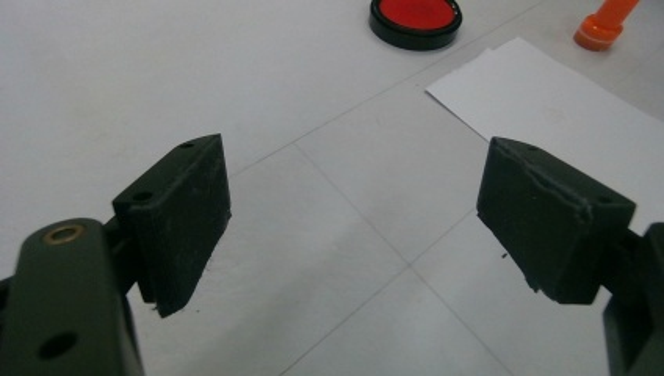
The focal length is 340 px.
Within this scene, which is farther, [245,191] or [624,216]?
[245,191]

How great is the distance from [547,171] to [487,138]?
133mm

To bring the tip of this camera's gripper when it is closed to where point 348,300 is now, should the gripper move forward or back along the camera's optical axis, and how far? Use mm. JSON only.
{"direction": "forward", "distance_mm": 39}

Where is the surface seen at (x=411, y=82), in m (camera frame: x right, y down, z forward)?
(0.053, -0.071, 0.227)

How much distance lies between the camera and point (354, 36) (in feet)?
0.826

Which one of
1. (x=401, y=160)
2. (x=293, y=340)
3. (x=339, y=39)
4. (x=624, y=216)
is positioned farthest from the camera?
(x=339, y=39)

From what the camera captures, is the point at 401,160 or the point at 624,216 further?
the point at 401,160

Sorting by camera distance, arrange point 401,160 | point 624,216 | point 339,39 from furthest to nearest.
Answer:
point 339,39 > point 401,160 > point 624,216

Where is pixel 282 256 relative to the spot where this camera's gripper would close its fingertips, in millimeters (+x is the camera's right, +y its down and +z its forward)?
(-27, 36, 49)

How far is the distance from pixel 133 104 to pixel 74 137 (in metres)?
0.037

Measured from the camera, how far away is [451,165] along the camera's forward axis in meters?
0.190

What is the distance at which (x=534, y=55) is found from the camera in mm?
249

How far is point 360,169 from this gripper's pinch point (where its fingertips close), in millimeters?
79

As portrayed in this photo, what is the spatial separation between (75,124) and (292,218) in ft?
0.459

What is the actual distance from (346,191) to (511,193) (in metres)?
0.098

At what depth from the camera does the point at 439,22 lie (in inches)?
9.64

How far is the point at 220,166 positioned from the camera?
0.100 meters

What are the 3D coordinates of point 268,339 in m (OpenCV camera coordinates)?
(-0.026, 0.061, 0.137)

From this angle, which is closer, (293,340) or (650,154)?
(293,340)

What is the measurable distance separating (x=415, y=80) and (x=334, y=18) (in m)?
0.089

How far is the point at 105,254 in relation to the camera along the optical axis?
62mm

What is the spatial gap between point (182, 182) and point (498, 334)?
137mm

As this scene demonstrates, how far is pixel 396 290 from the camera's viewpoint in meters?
0.150

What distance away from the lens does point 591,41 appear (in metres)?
0.249

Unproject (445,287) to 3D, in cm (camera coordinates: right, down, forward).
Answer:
(5.1, 4.4, 15.2)

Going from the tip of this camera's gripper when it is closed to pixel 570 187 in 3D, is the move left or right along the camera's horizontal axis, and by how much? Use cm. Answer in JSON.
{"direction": "right", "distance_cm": 4.6}

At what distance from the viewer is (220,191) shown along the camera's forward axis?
100mm
